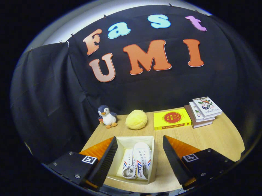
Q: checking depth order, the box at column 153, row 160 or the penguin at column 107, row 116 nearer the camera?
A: The box is in front.
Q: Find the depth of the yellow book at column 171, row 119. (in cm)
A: 54.7 centimeters.
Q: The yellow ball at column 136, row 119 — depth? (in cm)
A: It's roughly 59.2 centimeters from the lens.
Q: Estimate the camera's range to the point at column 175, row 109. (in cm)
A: I'd say 65.3 centimeters.
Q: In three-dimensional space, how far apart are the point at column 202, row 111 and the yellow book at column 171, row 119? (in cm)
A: approx 23.0 centimeters
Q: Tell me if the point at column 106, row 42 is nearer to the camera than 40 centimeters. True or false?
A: false
